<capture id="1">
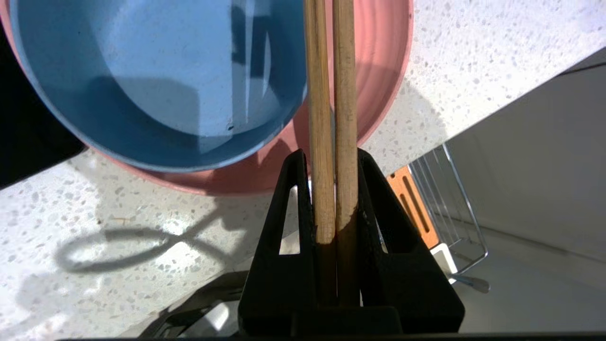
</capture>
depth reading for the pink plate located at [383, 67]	18.8 centimetres
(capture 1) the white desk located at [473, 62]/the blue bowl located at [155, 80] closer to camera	the blue bowl
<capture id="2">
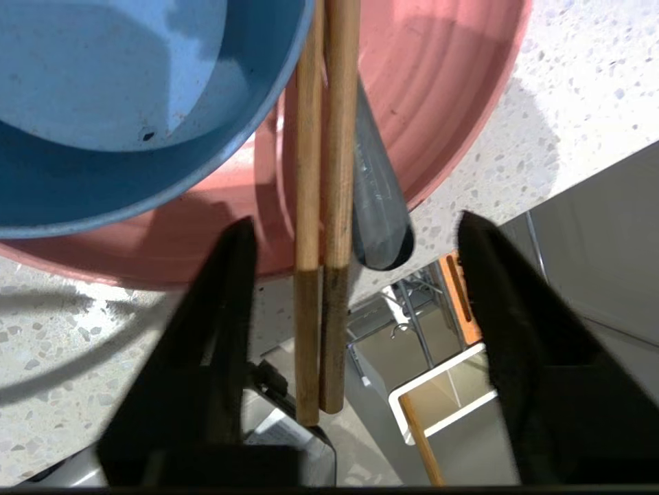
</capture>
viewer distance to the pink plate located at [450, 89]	15.1 centimetres
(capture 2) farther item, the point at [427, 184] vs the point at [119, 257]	the point at [427, 184]
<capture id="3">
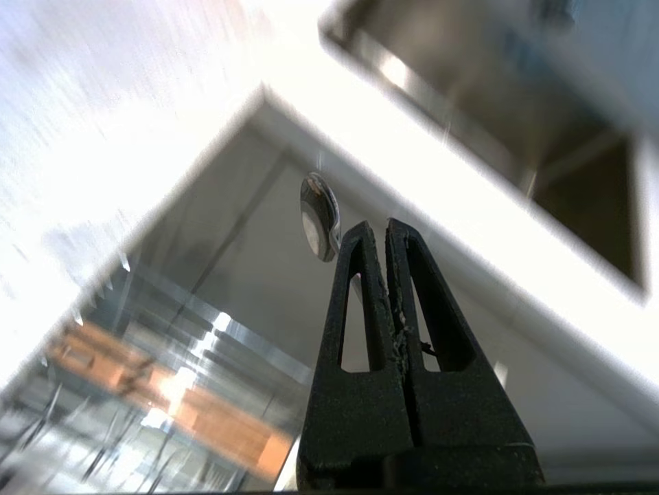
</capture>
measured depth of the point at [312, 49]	47.8 centimetres
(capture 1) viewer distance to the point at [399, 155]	21.2 centimetres
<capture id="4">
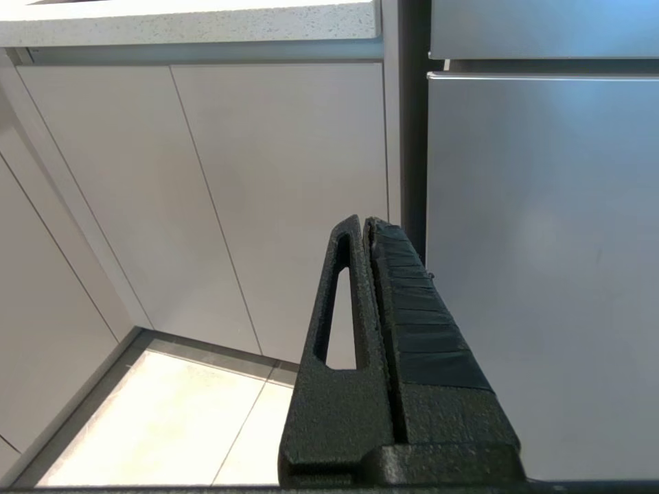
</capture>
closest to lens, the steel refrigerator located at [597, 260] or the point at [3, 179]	the steel refrigerator located at [597, 260]
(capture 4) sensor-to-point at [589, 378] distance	59.6 centimetres
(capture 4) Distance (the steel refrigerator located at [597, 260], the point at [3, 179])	93.2 centimetres
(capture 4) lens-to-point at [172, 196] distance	78.5 centimetres
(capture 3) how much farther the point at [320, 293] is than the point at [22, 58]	28.8 centimetres
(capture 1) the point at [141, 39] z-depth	16.3 centimetres
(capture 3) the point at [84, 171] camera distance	29.9 centimetres
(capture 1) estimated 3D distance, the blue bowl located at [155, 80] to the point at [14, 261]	12.6 centimetres
